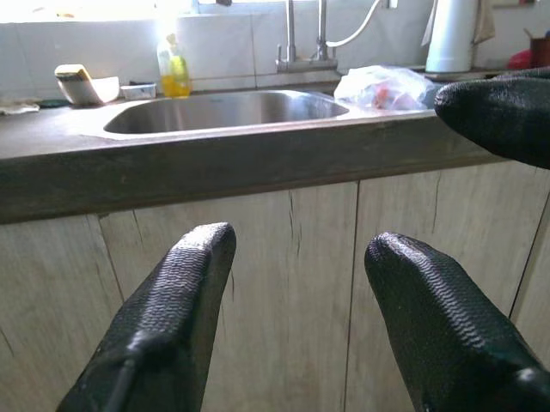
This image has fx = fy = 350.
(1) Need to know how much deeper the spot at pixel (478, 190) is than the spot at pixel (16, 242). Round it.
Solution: 12 centimeters.
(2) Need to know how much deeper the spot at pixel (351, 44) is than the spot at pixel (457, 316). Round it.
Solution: 96 centimeters.
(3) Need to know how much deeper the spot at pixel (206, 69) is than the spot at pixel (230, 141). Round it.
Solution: 48 centimeters.
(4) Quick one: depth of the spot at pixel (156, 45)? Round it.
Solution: 91 centimeters.
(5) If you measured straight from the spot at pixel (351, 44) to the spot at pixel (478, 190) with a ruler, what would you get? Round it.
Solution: 62 centimeters.
